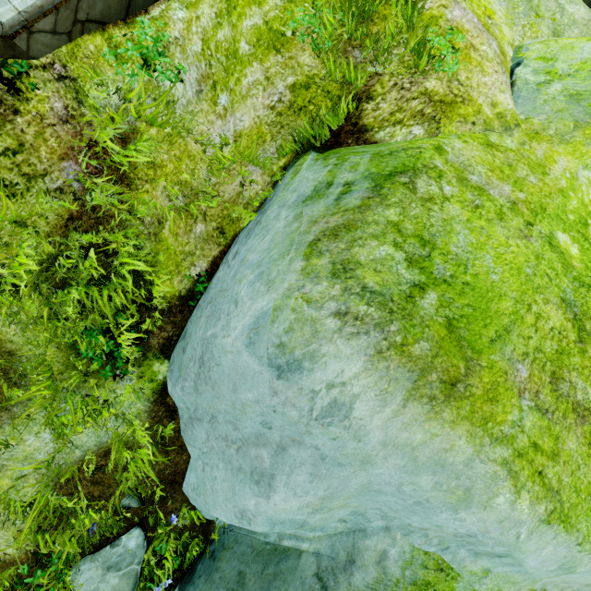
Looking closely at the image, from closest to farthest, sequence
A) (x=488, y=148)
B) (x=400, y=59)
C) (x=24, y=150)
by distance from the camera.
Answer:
1. (x=24, y=150)
2. (x=488, y=148)
3. (x=400, y=59)

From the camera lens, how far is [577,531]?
70.9 inches

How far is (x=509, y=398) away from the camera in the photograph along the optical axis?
1845 mm

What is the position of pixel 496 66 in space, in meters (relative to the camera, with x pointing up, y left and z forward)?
(2.38, -2.09, 3.07)

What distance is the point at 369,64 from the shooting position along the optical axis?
2891 mm

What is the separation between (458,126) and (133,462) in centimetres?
467

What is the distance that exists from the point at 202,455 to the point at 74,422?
1.15m

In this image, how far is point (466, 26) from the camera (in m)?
2.97

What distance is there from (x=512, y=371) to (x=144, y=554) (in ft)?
12.2

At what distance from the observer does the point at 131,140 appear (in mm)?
2531

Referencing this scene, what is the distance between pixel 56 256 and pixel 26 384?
1.12 metres

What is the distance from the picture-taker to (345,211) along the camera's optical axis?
85.0 inches

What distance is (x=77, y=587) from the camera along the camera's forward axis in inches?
106

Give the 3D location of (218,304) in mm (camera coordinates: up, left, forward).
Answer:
(-72, 636, 2438)

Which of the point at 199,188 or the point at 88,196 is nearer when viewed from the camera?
the point at 88,196

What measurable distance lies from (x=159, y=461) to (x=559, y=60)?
6.21 m

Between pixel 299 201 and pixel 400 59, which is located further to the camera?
pixel 400 59

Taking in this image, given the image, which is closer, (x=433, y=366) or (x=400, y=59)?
(x=433, y=366)

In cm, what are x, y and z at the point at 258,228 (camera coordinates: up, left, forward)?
(60, 34, 266)

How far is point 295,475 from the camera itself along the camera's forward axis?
209cm

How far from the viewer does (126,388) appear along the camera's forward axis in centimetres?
296

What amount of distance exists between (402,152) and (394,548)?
2.97 metres

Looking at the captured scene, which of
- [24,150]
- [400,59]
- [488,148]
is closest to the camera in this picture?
[24,150]
